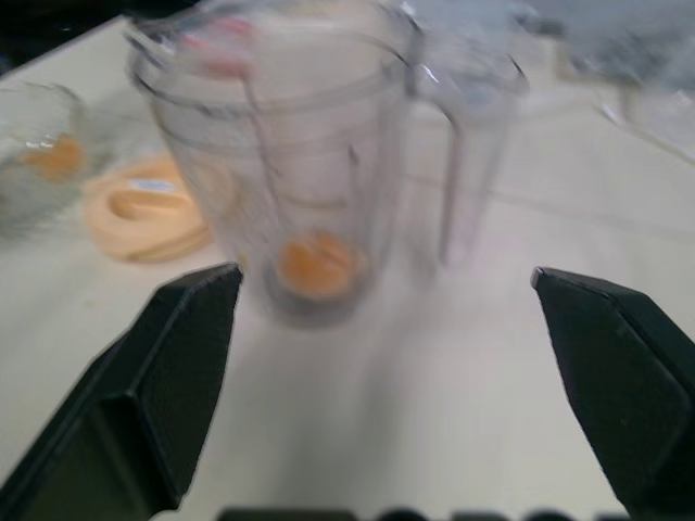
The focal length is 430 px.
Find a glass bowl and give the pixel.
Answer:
(33, 119)

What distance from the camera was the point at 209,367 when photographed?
7.9 centimetres

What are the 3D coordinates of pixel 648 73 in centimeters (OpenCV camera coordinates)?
(32.4, -19.8, 44.6)

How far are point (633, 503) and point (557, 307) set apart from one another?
37 mm

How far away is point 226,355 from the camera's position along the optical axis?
0.091 m

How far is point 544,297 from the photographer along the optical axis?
96 mm

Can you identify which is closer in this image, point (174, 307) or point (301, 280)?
point (174, 307)

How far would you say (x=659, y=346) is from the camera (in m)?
0.063

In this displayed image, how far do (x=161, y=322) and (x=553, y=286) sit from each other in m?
0.078

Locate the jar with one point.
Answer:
(292, 162)

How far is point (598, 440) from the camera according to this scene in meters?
0.074

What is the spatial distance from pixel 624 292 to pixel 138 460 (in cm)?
8.4

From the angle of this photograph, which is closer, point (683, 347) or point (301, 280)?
point (683, 347)

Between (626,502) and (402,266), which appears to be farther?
(402,266)

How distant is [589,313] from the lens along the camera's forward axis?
79 mm

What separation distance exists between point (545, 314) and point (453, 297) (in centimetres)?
21.4

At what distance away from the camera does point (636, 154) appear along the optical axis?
40.9 centimetres

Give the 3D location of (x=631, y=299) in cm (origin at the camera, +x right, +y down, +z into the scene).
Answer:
(5.0, 0.7, 7.3)

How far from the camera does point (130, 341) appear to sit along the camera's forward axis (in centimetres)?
6.4
